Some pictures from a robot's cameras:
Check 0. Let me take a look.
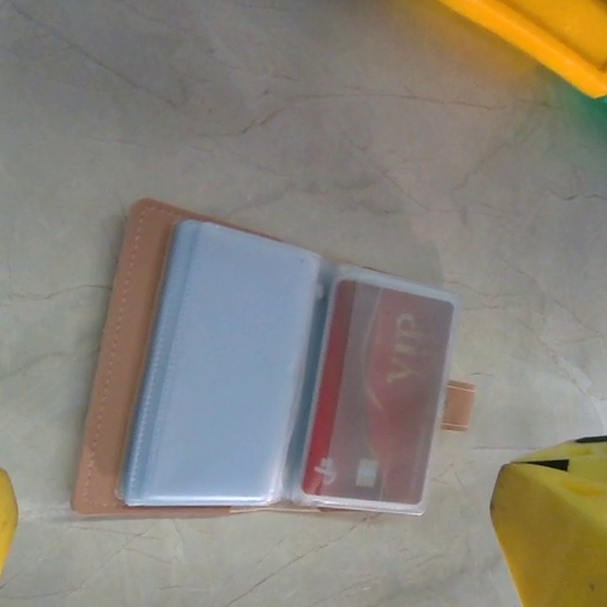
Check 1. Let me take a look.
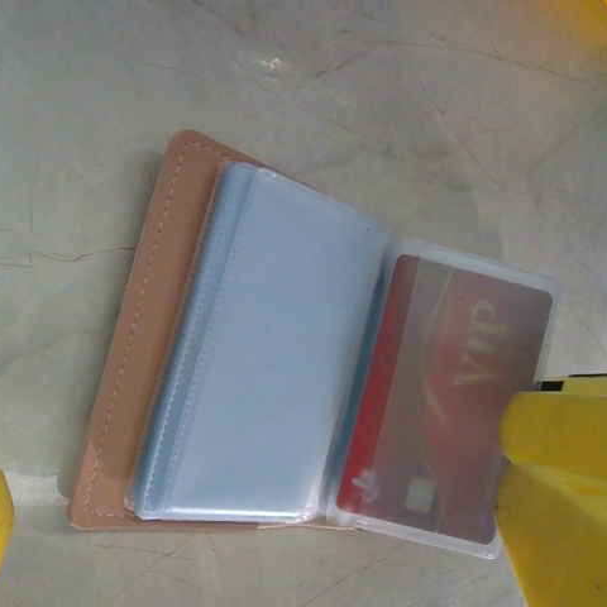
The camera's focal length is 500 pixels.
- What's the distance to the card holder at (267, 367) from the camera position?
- 14 centimeters
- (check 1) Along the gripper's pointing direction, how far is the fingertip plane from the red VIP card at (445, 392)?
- 6 centimeters
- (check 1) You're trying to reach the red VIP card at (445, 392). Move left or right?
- right
